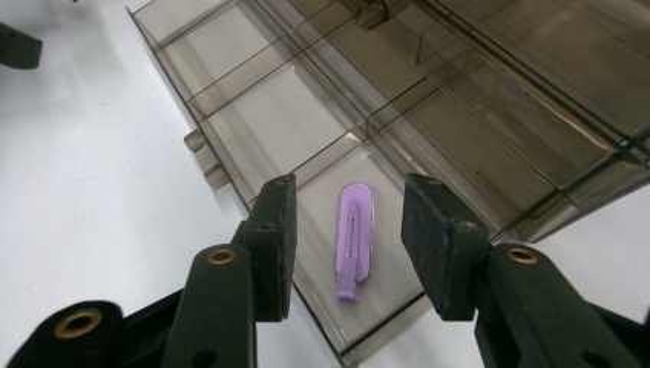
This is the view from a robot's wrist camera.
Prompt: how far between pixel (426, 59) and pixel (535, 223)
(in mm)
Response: 75 mm

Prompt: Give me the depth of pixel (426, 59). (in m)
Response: 0.128 m

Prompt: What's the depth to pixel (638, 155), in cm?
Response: 7.7 cm

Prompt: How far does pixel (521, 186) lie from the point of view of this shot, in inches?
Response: 5.8 in

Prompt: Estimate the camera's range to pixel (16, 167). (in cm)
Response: 20.0 cm

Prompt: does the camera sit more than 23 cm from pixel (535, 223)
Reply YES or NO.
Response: NO

